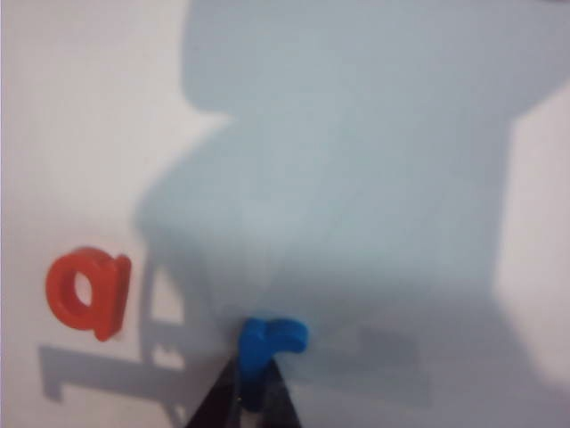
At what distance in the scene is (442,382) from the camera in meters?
0.095

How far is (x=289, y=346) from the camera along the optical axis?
9.7cm

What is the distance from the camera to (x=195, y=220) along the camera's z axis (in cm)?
10.1

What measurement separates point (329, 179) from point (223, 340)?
0.168 ft

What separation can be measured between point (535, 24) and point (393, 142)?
33 millimetres

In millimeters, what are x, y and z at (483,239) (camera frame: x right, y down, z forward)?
(41, 6, 86)

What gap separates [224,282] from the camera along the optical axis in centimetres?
10.3

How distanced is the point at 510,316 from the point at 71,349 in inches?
4.63

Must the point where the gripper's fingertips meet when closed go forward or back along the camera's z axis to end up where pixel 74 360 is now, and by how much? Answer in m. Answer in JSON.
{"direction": "forward", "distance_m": 0.025}

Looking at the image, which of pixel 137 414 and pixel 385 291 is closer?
pixel 385 291

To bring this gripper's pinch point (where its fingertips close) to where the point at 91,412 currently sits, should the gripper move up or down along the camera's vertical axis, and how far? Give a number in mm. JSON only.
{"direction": "down", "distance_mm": 23}

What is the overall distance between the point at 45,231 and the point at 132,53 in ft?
0.180

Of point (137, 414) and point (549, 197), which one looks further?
point (137, 414)

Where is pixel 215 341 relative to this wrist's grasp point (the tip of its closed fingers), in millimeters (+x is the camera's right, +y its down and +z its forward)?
(-11, -3, 12)

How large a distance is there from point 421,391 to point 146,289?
7.4cm

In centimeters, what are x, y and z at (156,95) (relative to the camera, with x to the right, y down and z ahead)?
(-3.2, -2.8, 9.6)

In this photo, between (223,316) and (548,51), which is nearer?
(548,51)

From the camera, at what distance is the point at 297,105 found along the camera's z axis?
8.9cm

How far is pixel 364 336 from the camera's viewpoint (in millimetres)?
97

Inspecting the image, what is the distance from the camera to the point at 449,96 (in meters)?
0.081

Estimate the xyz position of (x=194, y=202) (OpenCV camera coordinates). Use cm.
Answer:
(-2.4, -0.2, 10.0)

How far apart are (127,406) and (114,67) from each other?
9.4 centimetres

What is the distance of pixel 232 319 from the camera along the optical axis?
0.343 feet

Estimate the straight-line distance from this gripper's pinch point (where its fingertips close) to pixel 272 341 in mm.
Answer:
8

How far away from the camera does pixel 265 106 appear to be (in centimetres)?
9.0
